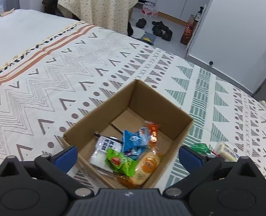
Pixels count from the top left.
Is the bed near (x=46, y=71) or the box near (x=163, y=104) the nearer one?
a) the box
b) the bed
a
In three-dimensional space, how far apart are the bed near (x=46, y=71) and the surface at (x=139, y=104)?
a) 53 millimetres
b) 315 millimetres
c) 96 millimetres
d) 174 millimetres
b
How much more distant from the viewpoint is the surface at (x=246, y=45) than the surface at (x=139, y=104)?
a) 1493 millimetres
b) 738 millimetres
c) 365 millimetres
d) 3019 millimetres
b
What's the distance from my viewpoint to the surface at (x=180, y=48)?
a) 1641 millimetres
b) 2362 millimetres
a
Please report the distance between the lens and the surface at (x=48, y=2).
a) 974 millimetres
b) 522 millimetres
a
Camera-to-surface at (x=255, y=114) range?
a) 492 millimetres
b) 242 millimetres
a
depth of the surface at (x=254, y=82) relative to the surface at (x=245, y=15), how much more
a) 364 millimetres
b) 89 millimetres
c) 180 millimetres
a
